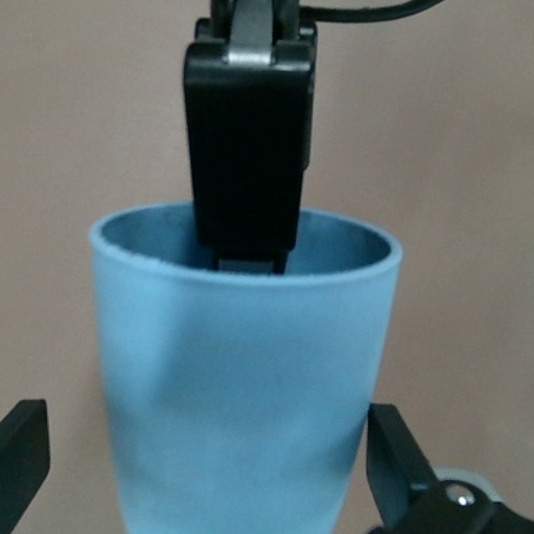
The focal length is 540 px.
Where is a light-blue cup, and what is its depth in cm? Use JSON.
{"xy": [240, 376], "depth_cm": 12.7}
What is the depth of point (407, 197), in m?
0.657
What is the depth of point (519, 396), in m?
0.613
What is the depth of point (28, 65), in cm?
63.2
